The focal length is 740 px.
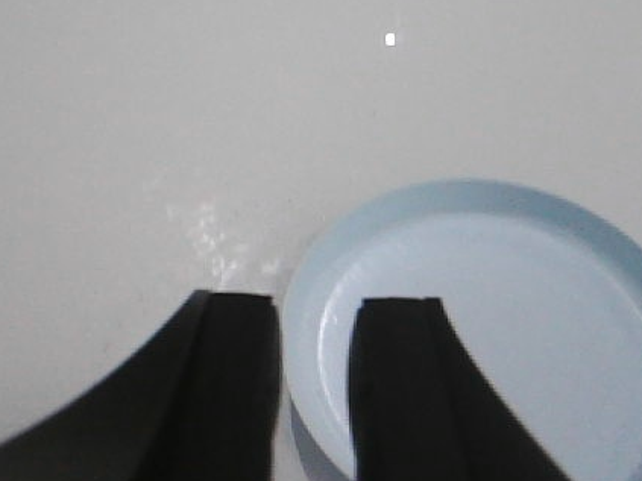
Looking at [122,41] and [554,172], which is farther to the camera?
[122,41]

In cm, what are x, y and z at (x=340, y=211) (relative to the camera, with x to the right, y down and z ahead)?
(1.1, -1.6, 41.1)

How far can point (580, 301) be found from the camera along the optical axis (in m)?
0.370

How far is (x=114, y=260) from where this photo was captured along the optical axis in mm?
394

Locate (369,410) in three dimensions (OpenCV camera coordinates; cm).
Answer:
(0.6, 2.0, 9.0)

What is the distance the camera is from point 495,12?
0.527m

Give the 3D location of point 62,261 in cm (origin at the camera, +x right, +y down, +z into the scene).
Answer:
(-13.5, 1.1, 39.5)

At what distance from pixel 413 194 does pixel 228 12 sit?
0.227m

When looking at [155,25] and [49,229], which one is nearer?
[49,229]

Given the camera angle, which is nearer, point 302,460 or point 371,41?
point 302,460

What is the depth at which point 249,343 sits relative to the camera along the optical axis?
4.01 inches

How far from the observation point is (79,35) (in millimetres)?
525

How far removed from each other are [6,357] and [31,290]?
0.038 meters

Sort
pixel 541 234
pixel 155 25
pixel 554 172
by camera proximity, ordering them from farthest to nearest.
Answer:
pixel 155 25 → pixel 554 172 → pixel 541 234

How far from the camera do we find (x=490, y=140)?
0.443 meters

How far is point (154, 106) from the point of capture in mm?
472

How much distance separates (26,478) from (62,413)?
12mm

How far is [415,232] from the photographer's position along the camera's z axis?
399 millimetres

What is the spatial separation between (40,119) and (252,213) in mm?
162

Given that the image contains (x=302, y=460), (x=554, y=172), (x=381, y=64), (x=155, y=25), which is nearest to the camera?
(x=302, y=460)

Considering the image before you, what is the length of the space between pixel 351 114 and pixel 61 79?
19.7 cm

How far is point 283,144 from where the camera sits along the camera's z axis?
446mm

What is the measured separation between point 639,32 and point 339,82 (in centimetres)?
21.3
